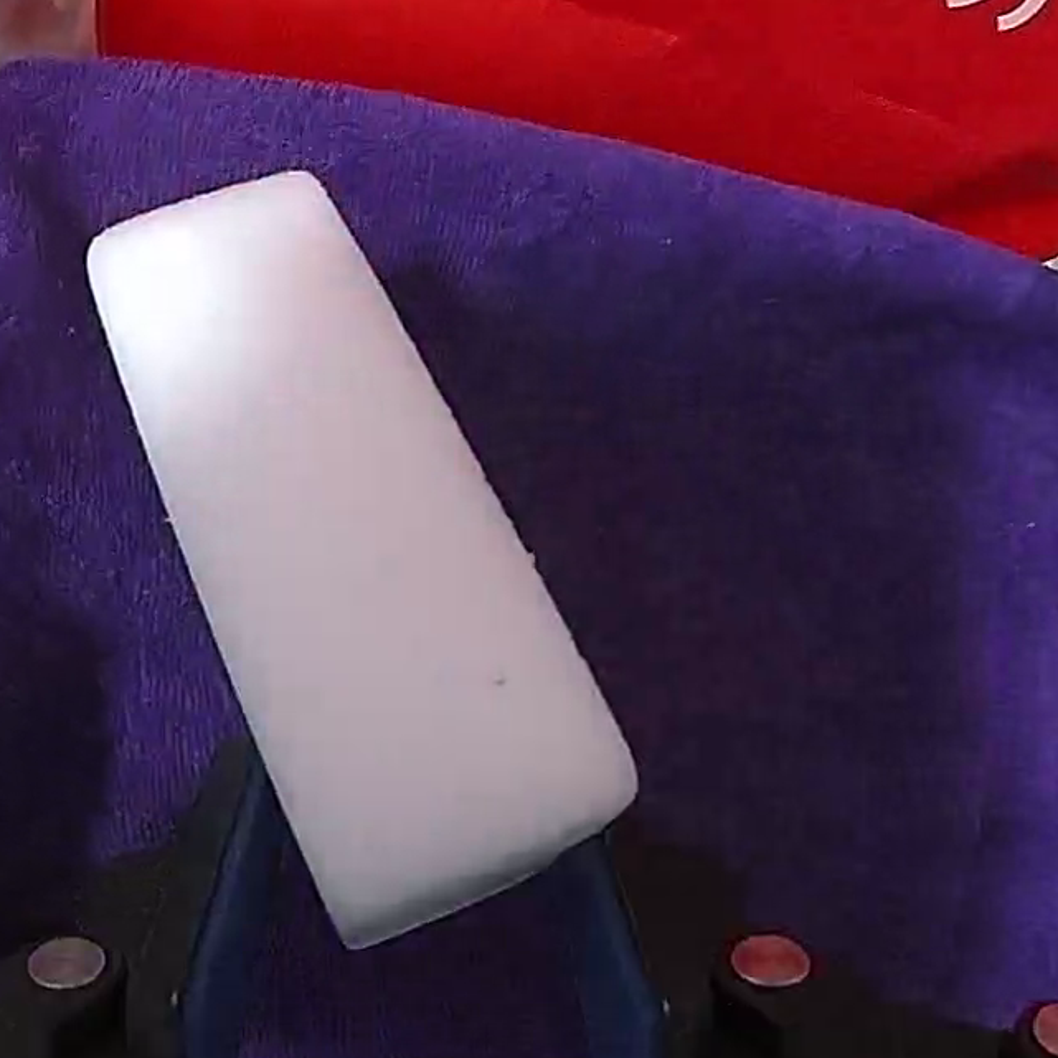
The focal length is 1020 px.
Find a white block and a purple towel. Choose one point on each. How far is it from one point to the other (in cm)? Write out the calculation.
White block: pixel (347, 557), depth ≈ 9.9 cm
Purple towel: pixel (842, 557), depth ≈ 17.8 cm
Gap in the image plane ≈ 8.7 cm
Depth gap = 17.8 - 9.9 = 7.9 cm
Total distance = sqrt(gap in the image plane^2 + depth gap^2) = sqrt(8.7^2 + 7.9^2) = 11.8 cm
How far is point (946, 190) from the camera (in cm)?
18.3
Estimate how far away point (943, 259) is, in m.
0.177
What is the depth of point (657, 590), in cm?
16.6
